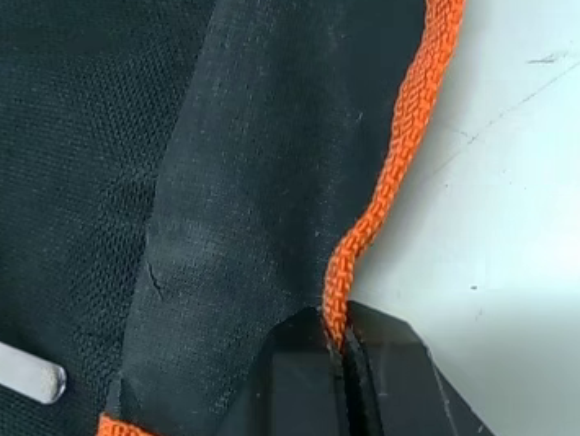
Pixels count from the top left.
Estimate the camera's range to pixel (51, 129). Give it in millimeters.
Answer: 123 mm
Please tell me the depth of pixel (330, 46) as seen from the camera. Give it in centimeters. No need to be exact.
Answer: 11 cm
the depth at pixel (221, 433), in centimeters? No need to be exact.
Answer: 7 cm
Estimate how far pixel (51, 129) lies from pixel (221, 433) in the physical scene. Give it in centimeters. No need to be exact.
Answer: 8 cm
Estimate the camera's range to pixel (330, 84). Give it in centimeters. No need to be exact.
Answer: 10 cm
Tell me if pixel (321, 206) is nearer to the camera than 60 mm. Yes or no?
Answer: No
